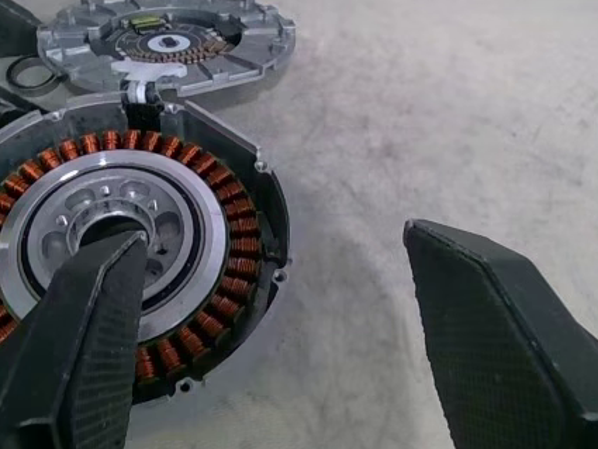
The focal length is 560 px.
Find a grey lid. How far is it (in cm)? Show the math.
Position in the image: (197, 41)
Edges: (38, 33), (292, 44)
Apparent size = √((292 − 38)² + (44 − 33)²) = 254 px
Physical size ≈ 9.0 cm
Depth = focal length × physical size / apparent size = 560 × 9.0 / 254 = 19.8 cm
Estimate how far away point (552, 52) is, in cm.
21.9
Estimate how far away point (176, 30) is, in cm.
21.5
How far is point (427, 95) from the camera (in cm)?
20.6
